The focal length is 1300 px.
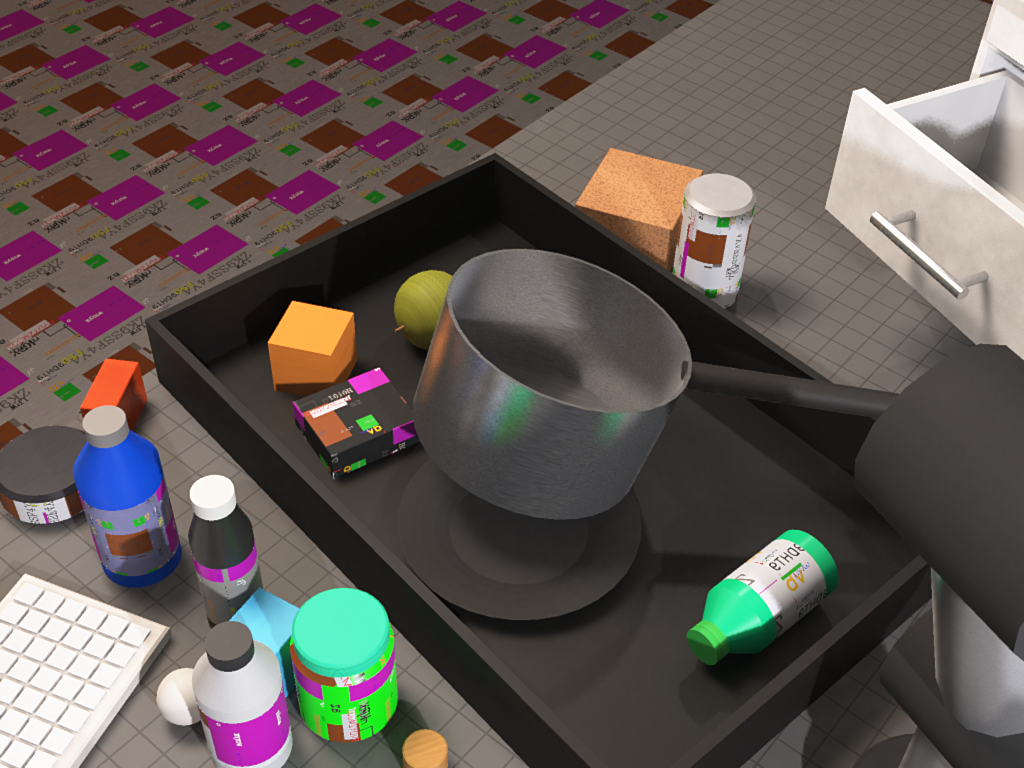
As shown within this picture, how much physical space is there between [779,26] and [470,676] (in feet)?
3.506

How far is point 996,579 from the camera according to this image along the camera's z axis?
1.742 feet

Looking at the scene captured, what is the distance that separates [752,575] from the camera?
3.154ft

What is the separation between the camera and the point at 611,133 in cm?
148.1

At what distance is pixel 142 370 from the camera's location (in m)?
2.044

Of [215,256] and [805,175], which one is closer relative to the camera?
[805,175]

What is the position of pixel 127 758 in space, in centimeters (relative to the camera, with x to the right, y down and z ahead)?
(-26.9, 26.2, 90.8)

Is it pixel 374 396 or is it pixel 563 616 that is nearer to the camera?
pixel 563 616

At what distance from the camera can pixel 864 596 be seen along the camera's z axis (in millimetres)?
1020

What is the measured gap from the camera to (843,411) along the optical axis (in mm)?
1017

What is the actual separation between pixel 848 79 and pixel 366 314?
710 millimetres

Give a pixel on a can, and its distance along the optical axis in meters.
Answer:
[41,475], 1.046 meters

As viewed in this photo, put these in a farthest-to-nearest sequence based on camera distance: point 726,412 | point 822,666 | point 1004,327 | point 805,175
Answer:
point 805,175
point 726,412
point 1004,327
point 822,666

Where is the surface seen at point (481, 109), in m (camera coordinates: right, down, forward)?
(-0.061, -0.550, 2.604)

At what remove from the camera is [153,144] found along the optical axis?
8.163 ft

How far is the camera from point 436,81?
2675 millimetres

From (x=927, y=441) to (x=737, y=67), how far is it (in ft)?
3.666

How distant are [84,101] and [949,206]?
202.8 centimetres
